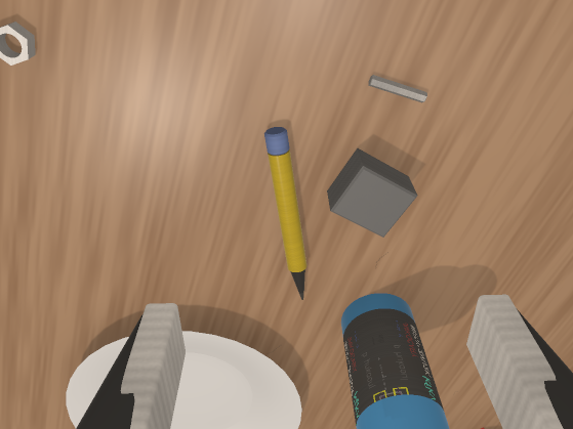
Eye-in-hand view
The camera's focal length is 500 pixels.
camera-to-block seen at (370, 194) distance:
258 mm
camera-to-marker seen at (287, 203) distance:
275 mm
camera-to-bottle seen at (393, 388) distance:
261 mm
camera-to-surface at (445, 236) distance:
302 mm
